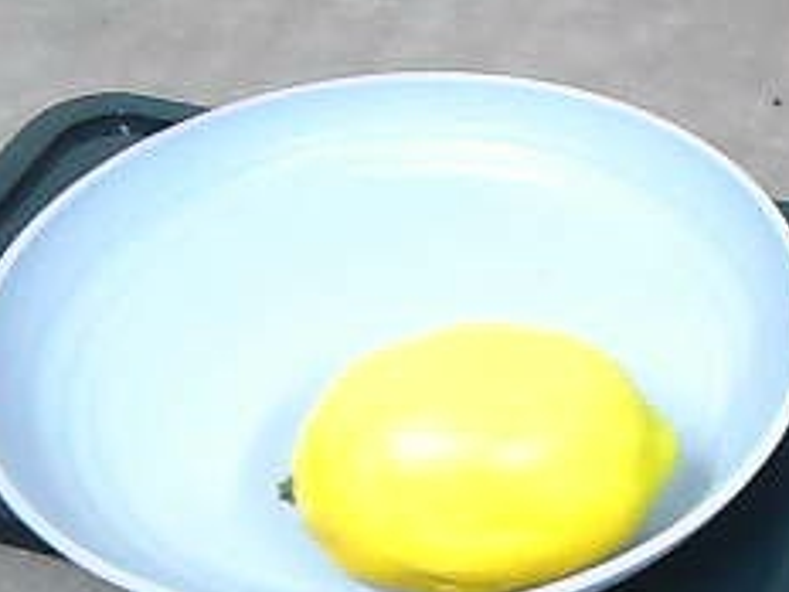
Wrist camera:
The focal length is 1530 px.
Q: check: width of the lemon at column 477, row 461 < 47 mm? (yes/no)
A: No.
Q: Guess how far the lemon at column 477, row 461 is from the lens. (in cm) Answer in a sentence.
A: The lemon at column 477, row 461 appears at a camera distance of 29.2 cm.
